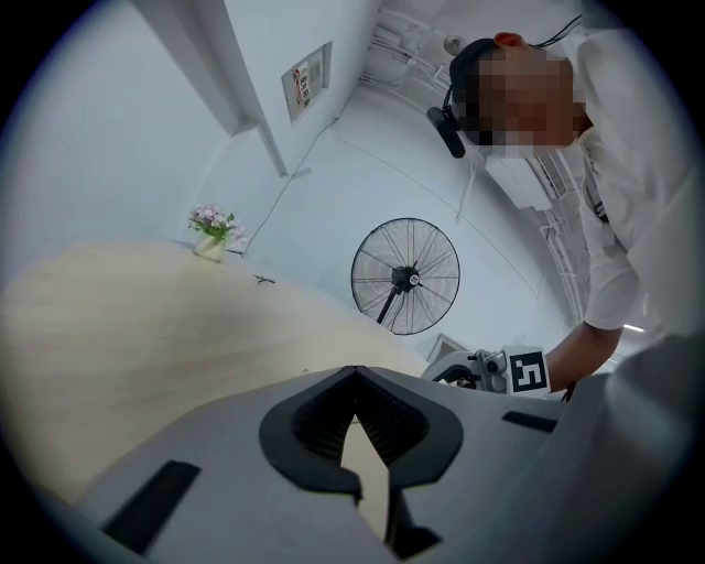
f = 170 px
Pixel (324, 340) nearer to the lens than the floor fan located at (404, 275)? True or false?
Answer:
true
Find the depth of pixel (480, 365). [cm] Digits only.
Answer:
18.6
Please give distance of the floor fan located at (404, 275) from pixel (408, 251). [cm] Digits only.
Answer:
17.0
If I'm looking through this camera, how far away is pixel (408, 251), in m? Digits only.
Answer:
1.103
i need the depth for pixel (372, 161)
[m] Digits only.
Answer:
1.569
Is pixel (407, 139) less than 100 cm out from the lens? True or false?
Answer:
false
